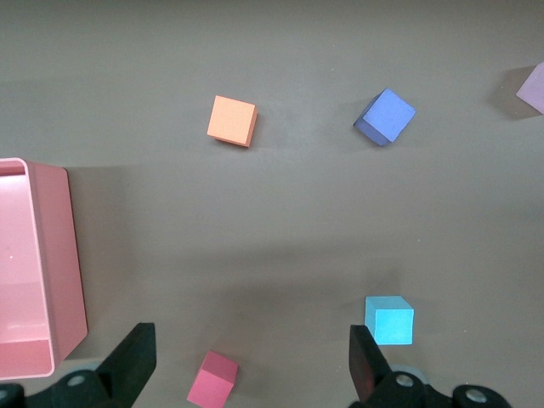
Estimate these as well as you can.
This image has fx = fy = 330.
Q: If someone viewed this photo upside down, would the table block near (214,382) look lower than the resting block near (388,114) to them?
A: No.
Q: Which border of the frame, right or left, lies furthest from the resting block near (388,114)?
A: Left.
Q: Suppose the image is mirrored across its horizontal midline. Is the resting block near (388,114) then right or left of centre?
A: Right.
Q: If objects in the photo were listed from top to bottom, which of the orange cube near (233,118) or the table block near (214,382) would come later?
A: The table block.
